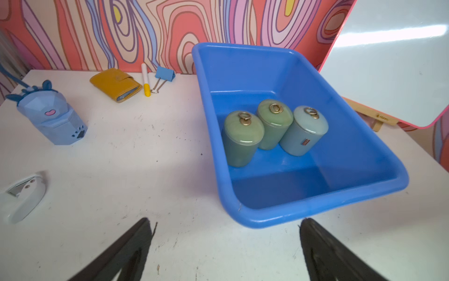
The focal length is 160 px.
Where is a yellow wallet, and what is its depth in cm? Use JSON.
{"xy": [113, 81], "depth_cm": 40.6}
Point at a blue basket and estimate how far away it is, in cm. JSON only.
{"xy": [286, 187], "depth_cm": 33.5}
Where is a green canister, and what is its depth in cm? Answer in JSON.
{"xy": [242, 133], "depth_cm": 28.2}
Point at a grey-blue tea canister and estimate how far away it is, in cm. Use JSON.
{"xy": [309, 127], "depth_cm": 32.3}
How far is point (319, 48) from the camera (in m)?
0.595
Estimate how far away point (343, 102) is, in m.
0.336
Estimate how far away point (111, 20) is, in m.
0.404
